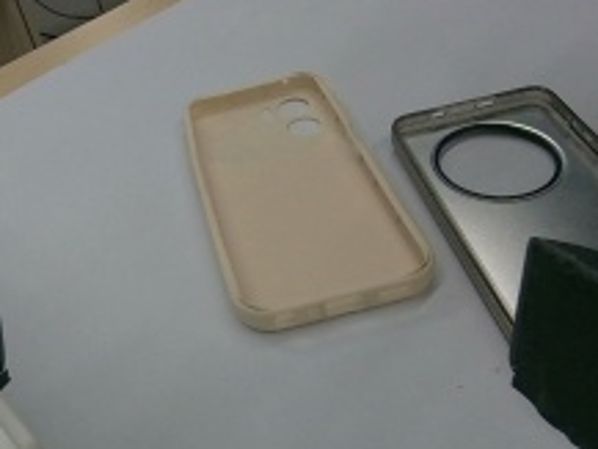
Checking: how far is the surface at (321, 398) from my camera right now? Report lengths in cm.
I'd estimate 21.0cm.
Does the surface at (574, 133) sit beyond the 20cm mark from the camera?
yes
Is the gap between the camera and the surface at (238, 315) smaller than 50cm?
yes
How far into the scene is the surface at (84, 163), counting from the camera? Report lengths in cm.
Around 32.5cm.
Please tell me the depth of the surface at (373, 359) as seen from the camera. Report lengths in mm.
The camera is 221mm from the surface at (373, 359).
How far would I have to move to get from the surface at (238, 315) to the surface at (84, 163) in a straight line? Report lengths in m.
Roughly 0.150m in a straight line.
